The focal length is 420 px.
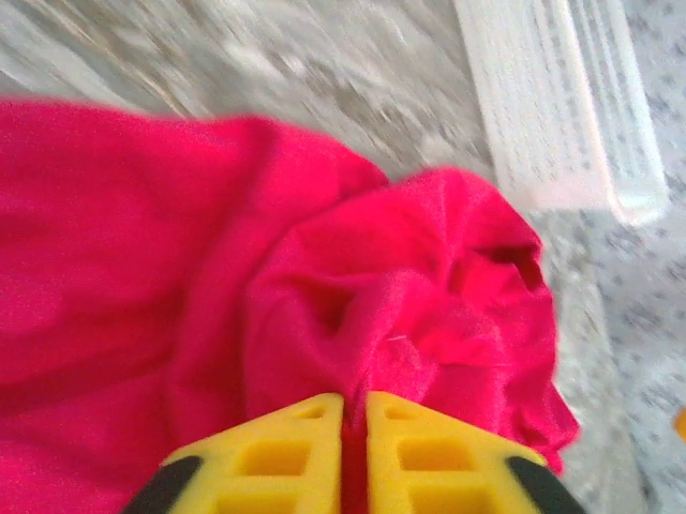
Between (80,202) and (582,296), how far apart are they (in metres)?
0.56

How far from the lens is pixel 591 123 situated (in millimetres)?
315

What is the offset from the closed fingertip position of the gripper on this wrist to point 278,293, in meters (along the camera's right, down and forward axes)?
(-0.030, -0.020, 0.083)

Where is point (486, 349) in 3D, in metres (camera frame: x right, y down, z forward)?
(0.072, 0.048, 0.219)

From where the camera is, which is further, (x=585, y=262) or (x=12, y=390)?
(x=585, y=262)

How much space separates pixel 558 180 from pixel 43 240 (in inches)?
14.14

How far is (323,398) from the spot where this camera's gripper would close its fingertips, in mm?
12

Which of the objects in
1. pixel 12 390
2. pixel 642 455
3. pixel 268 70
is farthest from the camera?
pixel 642 455

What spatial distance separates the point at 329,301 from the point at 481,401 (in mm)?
94

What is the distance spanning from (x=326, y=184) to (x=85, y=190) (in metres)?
0.11

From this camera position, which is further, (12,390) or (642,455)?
(642,455)

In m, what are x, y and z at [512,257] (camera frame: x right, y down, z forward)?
(0.140, 0.000, 0.356)

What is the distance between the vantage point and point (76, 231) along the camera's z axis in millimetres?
153

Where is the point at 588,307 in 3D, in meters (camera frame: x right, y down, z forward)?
(0.315, 0.066, 0.546)

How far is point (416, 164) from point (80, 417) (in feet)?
0.88

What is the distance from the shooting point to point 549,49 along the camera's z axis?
0.34 metres

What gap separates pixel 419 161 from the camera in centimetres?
33.2

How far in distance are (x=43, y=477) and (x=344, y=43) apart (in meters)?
0.29

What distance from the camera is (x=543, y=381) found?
341mm

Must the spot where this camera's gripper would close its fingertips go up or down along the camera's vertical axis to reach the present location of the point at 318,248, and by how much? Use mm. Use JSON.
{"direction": "up", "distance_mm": 39}

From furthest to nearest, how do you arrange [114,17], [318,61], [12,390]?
[318,61] > [114,17] > [12,390]

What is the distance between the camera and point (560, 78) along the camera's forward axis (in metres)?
0.33

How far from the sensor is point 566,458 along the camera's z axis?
421 millimetres

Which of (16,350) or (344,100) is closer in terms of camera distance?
(16,350)

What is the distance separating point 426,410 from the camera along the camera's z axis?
0.08 m

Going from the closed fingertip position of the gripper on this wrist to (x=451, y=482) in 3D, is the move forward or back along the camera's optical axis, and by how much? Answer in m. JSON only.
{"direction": "back", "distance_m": 0.035}

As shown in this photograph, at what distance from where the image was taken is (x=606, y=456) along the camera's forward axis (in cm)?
49.5
